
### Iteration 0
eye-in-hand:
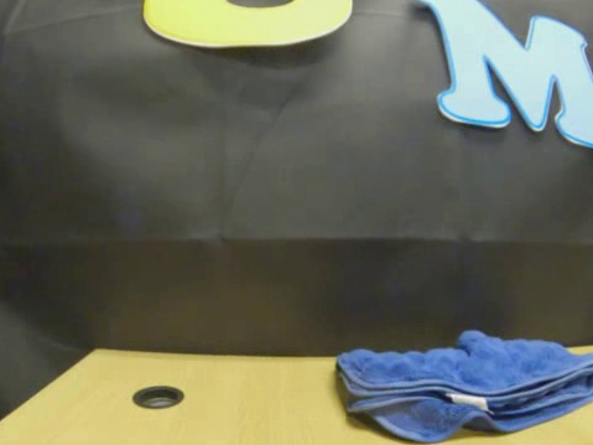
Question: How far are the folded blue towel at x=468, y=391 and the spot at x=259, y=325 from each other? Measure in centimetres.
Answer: 29.2 centimetres


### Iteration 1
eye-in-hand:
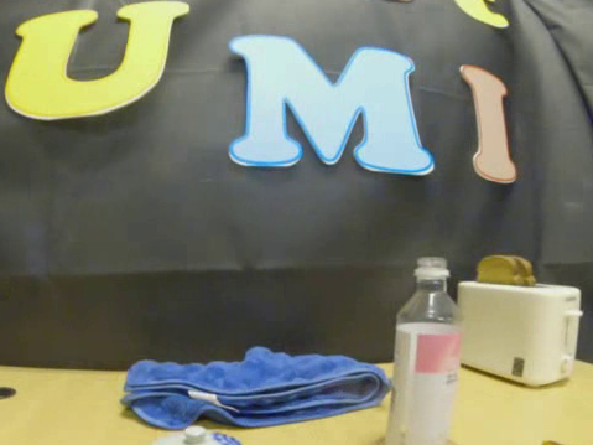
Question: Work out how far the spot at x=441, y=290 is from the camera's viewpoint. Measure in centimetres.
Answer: 32.7 centimetres

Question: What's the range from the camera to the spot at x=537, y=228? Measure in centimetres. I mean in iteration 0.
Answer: 52.7 centimetres

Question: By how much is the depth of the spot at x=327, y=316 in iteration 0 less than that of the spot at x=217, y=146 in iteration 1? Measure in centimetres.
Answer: 12.6 centimetres

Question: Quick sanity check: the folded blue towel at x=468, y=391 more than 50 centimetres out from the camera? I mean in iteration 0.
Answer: nope

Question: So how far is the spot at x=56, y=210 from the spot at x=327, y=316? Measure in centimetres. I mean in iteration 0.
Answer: 40.7 centimetres

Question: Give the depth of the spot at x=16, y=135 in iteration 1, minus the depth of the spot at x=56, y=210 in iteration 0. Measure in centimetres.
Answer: 7.5 centimetres

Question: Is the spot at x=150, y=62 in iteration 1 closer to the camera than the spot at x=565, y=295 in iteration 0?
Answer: nope

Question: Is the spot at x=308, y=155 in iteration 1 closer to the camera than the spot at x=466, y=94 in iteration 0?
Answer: nope

